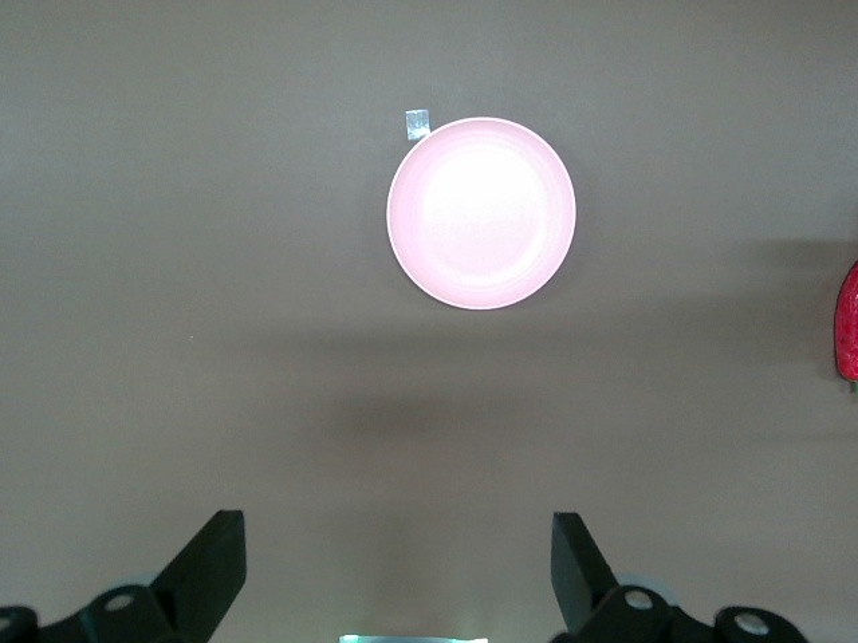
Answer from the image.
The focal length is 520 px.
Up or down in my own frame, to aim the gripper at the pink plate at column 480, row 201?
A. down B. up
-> B.
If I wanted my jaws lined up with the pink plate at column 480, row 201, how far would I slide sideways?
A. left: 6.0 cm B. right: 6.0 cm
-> B.
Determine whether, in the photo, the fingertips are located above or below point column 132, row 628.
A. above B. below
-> A.
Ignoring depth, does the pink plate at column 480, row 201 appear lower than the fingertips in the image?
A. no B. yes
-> A.
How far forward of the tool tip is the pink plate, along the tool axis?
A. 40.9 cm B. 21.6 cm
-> A.
